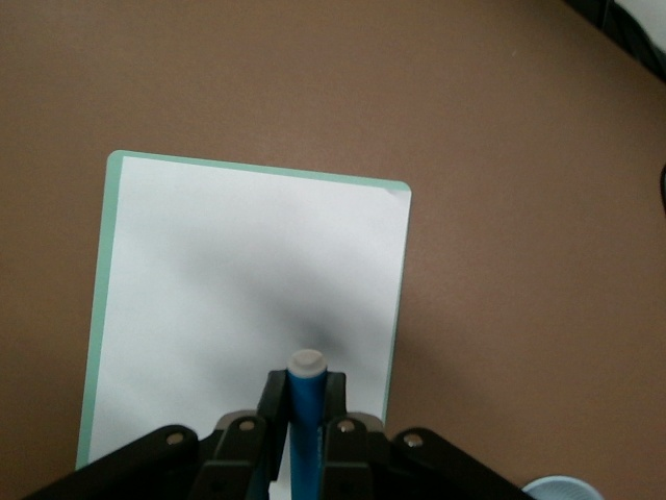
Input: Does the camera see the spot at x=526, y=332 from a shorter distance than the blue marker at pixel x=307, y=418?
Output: No.
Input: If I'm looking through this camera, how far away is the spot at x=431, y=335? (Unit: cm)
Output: 29.6
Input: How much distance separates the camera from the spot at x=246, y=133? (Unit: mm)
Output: 293
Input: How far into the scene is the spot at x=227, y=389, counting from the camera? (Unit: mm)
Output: 294
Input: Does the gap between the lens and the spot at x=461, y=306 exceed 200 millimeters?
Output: Yes.
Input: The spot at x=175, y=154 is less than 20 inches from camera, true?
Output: Yes.
